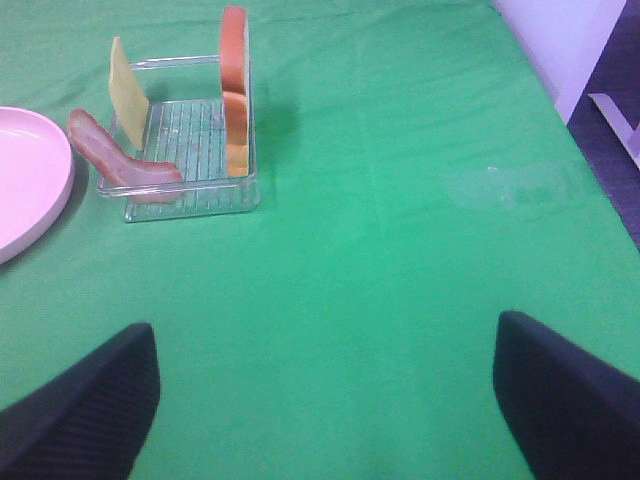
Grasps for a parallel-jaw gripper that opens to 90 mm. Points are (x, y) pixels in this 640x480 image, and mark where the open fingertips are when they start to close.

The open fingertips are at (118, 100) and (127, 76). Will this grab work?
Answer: No

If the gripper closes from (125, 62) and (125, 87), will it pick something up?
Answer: No

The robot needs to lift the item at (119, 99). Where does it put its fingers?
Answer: [[99, 89], [146, 87]]

